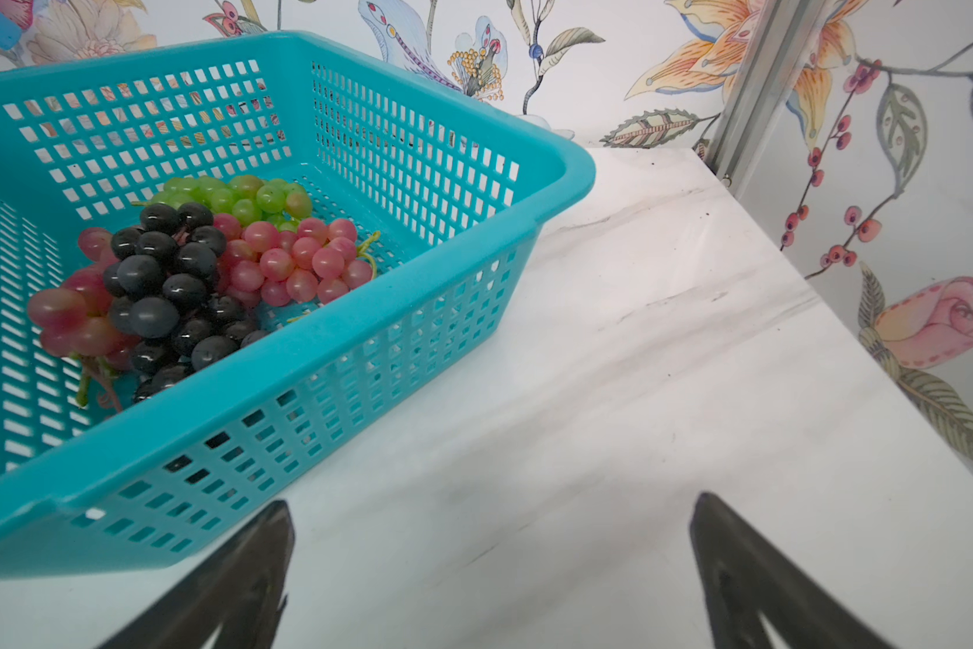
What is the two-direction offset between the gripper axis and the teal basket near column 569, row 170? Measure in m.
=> Right 0.036 m, then up 0.060 m
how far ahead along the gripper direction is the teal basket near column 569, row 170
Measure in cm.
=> Approximately 12.3 cm
